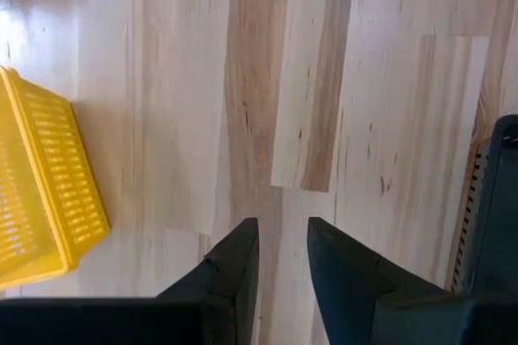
With respect to the fingers, the black basket located at (512, 255) is located on the right.
Seen from the hand camera, aiming at the black basket located at (512, 255) calls for a shift down.
The remaining forward travel before the fingers are even with the yellow basket located at (23, 214) is 17.0 cm.
For the fingers to line up with the yellow basket located at (23, 214), the hand should shift 23.2 cm left.
The image puts the black basket located at (512, 255) at a depth of 20.9 cm.
